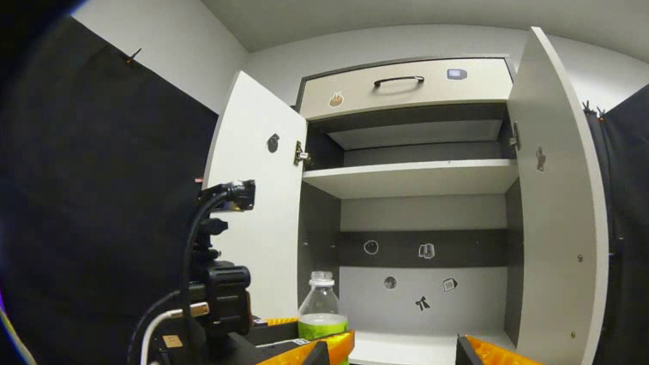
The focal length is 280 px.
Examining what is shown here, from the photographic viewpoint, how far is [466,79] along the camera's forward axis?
51.5 centimetres

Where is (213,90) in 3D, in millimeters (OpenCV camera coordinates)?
(-855, -790, 1837)

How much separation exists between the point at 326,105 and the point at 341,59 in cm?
143.9

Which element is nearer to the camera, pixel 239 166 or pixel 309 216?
pixel 239 166

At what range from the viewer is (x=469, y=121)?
59.0 centimetres

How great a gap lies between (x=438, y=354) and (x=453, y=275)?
254 millimetres

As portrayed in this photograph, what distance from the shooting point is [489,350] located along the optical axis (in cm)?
9.0

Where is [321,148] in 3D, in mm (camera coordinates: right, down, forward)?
(-9, -102, 726)

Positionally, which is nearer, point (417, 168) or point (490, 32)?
point (417, 168)

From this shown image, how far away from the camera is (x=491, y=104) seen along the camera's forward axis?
0.486 m

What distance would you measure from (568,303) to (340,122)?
2.015ft

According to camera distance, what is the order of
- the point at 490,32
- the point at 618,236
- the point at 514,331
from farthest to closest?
the point at 490,32, the point at 618,236, the point at 514,331

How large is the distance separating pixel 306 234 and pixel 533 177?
48.6cm

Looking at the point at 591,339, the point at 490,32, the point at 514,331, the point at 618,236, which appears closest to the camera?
the point at 591,339

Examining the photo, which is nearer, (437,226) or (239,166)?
(239,166)

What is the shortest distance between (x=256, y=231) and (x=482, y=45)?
195.8 centimetres

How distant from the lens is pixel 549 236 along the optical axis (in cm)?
26.5

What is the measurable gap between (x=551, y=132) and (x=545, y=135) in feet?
0.078

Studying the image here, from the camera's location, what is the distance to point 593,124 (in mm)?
857

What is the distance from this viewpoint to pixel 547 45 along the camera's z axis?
0.741ft

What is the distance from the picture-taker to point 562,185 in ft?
0.753

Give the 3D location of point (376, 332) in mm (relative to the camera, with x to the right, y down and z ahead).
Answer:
(121, 448, 611)

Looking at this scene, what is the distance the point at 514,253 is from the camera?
1.616ft
